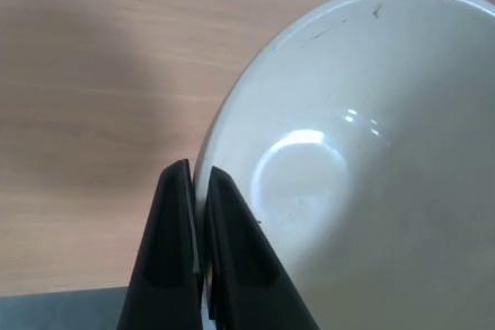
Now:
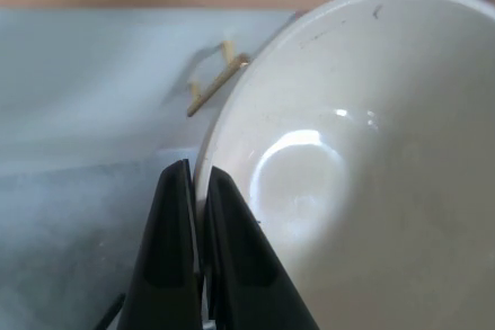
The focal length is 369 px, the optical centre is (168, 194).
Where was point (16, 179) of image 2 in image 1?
hidden
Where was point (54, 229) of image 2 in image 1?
[43, 326]
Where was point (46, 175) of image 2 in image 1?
hidden
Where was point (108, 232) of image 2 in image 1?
out of view
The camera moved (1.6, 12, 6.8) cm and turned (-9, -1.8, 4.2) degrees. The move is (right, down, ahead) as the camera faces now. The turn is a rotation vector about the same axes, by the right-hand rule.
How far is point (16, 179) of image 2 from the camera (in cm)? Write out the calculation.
Match in image 1: hidden, so can't triangulate
Depth by eye ≈ 89.3 cm
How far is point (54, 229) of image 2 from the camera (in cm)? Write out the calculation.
Match in image 1: (43, 326)
Lens distortion: small
Corrected for the turn = (43, 326) rotated by (9, 1.8, -4.2) degrees = (68, 271)
Parallax in y = 271 − 229 = 42 px
Pixels from centre = 271 − 194 = 77 px
Depth = (focal length × move down − pixels from centre × move ahead) / parallax = (369 × 12 − 77 × 6.8) / 42 = (4428 − 523.6) / 42 = 3904.4 / 42 = 93.0 cm
